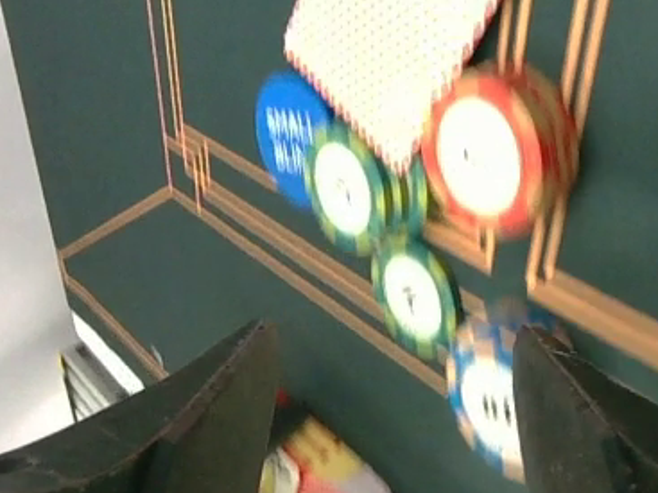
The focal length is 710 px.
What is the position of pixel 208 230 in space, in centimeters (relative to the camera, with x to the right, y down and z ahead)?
(-5.6, -0.8, 34.6)

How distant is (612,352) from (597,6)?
87 mm

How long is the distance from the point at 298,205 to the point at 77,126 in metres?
0.225

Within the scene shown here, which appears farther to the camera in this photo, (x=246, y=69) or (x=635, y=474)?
(x=246, y=69)

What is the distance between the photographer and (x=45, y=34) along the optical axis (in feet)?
1.412

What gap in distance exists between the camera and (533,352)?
12.6cm

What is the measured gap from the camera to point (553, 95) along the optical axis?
162 millimetres

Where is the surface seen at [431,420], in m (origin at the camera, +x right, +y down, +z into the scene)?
(0.037, 0.063, 0.254)

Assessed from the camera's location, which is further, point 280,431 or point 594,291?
point 280,431

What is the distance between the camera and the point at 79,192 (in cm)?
48.1

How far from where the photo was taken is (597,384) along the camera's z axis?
10.2 cm

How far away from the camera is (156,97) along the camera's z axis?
0.343m

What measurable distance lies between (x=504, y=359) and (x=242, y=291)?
0.178 m

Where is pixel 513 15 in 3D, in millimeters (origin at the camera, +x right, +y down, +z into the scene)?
(45, -57, 169)

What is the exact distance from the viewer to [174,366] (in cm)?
45.2

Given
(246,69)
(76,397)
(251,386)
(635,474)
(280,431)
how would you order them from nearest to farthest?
(635,474)
(251,386)
(246,69)
(280,431)
(76,397)

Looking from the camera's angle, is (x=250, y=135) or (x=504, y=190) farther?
(x=250, y=135)

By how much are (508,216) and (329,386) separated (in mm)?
157

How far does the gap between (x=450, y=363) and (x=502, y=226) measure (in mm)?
50

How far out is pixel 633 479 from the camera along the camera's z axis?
71mm

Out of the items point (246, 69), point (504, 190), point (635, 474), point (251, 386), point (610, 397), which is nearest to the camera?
point (635, 474)

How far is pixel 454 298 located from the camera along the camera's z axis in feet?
0.719

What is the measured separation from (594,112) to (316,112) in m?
0.104
